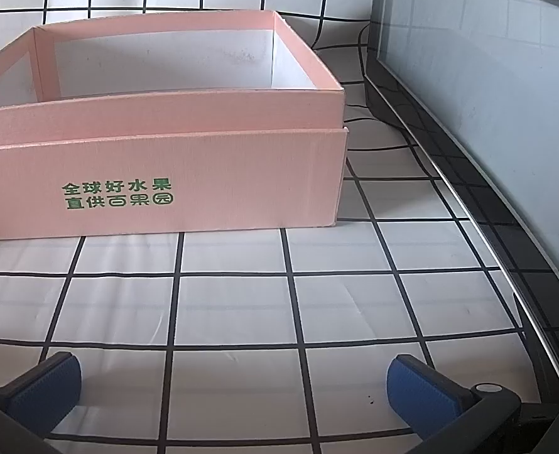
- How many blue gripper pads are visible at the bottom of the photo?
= Two pads
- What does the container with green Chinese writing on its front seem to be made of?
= It seems to be made of cardboard.
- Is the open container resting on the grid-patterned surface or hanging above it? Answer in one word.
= Resting
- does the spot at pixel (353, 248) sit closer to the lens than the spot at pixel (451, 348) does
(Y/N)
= N
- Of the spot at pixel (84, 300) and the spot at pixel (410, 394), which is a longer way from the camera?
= spot at pixel (84, 300)
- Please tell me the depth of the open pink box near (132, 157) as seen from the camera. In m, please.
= 0.187
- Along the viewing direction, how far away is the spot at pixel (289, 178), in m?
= 0.206
